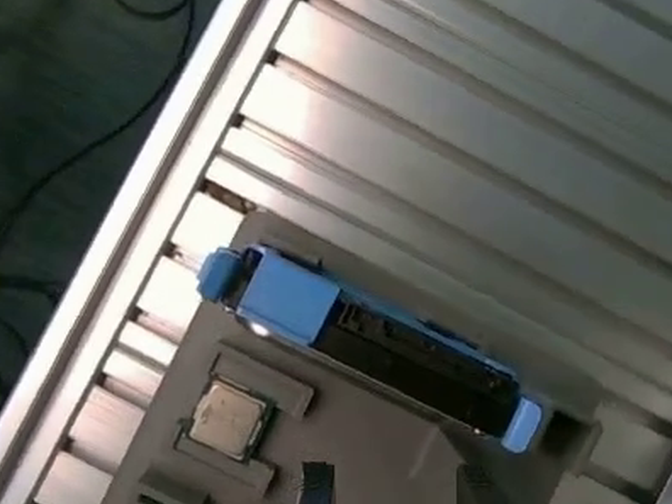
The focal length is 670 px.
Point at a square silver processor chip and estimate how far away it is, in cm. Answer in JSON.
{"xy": [228, 418], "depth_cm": 34.7}
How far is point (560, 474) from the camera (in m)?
0.370
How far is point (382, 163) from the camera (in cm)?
37.1
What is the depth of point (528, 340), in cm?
37.2
